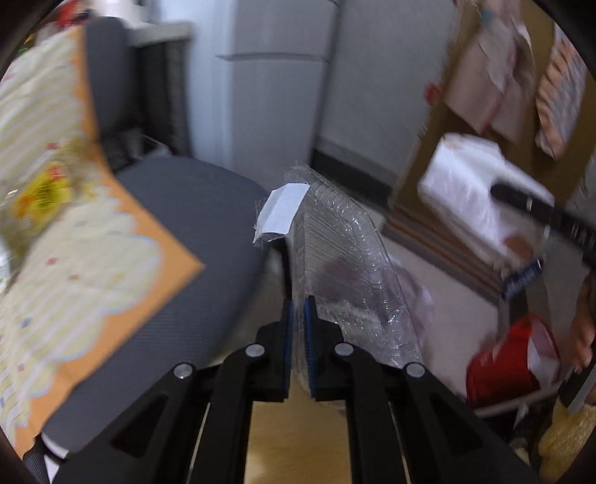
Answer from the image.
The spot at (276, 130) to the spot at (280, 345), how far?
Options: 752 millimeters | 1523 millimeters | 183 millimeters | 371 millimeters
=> 752 millimeters
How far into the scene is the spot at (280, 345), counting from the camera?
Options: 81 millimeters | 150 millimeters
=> 81 millimeters
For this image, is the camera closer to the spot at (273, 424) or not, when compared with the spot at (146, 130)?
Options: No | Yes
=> Yes
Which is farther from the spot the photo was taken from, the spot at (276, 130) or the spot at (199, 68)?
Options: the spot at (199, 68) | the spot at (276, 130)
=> the spot at (276, 130)
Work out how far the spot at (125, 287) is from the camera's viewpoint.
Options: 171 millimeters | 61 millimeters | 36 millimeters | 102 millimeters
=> 171 millimeters
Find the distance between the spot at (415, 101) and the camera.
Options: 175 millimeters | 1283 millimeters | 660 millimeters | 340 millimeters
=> 660 millimeters
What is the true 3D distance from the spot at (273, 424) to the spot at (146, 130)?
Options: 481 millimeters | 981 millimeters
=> 981 millimeters
